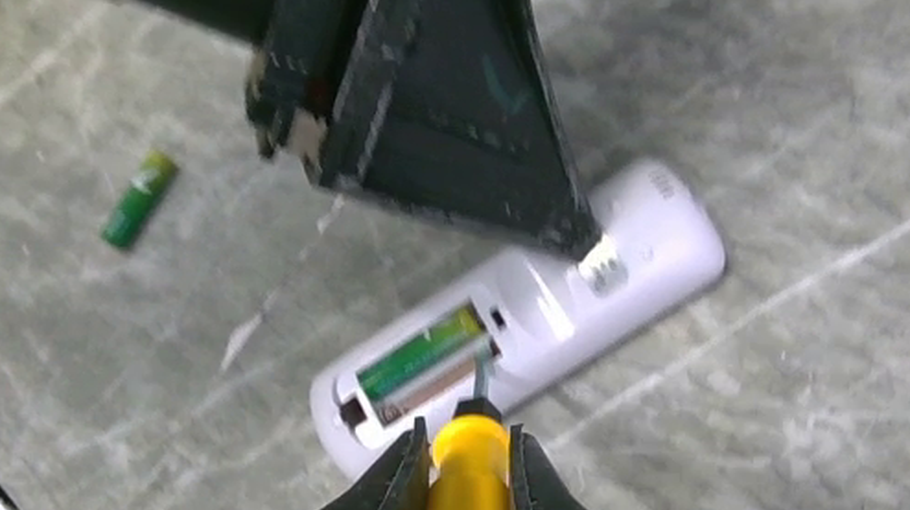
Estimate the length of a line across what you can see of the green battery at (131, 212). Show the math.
Physical size ≈ 4.3 cm
Opposite edges: (111, 244), (167, 157)
Size in pixels = √((167 - 111)² + (244 - 157)²) = 103 px
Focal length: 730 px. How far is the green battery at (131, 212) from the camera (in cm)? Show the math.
Depth = focal length · physical size / size in pixels = 730 · 4.3 / 103 = 30.5 cm
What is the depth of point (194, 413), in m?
0.278
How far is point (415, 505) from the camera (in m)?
0.121
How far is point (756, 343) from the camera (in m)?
0.220
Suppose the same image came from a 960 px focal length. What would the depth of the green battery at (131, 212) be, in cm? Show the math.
Depth = focal length · physical size / size in pixels = 960 · 4.3 / 103 = 40.1 cm
